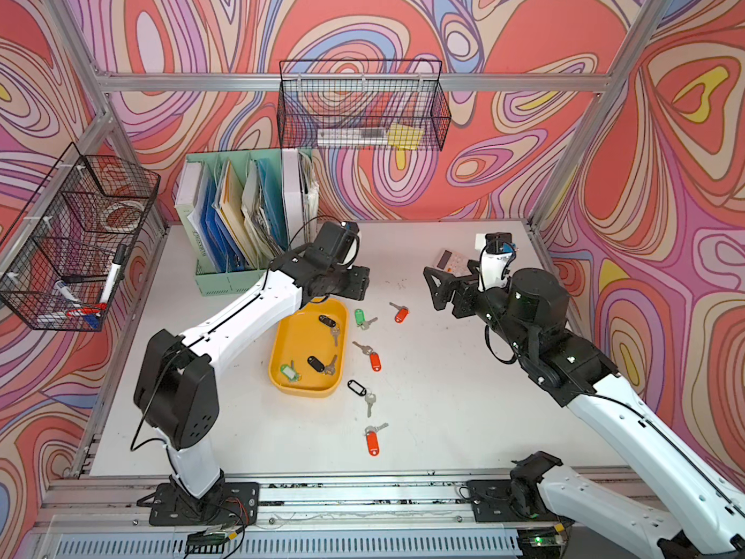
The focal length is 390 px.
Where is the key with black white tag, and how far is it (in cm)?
(352, 384), 90.2 cm
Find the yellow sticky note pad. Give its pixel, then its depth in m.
(400, 135), 0.931 m
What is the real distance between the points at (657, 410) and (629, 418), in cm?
50.2
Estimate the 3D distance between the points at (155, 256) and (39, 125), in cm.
51.7
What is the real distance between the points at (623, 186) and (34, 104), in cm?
123.6
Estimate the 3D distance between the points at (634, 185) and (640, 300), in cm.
25.2
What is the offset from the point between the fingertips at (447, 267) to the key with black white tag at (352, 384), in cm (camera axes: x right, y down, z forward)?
-16.3, 27.3, 18.3
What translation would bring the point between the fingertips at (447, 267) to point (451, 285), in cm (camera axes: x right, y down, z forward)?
-2.2, 2.8, -9.4
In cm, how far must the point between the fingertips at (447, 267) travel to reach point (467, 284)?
10.7
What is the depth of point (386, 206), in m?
1.234
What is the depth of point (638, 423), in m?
0.450
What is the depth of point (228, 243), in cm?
98.6
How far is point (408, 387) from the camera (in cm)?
90.1
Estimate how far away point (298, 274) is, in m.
0.594
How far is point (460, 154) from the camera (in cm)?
109.8
